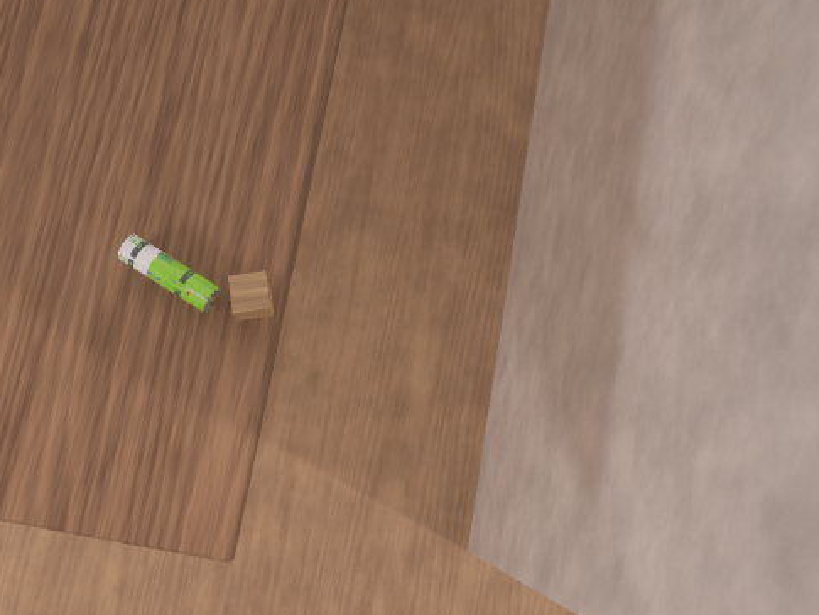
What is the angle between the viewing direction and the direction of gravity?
13 degrees
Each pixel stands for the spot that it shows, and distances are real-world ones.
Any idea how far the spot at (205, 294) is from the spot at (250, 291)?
3 centimeters
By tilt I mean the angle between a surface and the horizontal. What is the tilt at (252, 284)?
0 degrees
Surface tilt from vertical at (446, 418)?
90 degrees
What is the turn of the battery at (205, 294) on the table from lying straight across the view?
32 degrees
